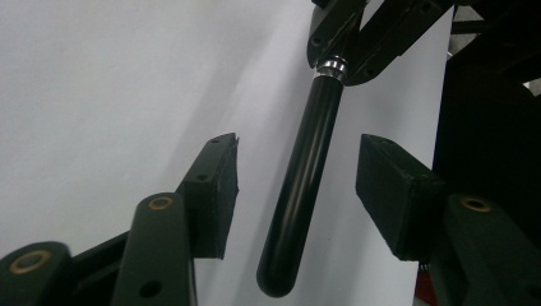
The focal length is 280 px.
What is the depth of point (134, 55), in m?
0.14
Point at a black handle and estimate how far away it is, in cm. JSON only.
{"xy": [287, 232], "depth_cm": 8.2}
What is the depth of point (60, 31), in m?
0.13
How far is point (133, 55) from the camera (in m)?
0.14
